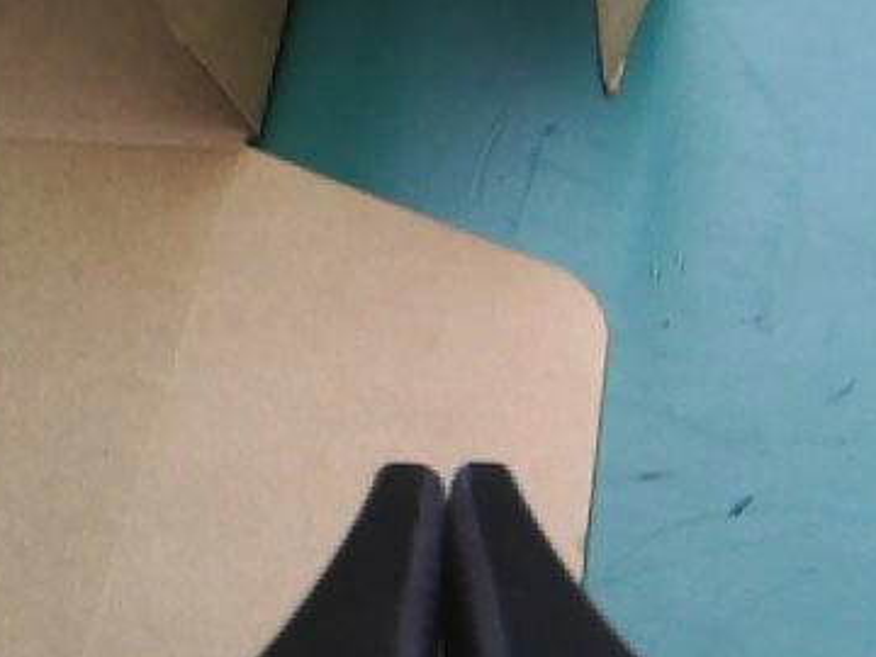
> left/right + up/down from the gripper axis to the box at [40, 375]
3.7 inches to the left, 2.3 inches down
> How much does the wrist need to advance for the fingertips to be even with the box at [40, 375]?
5.9 inches
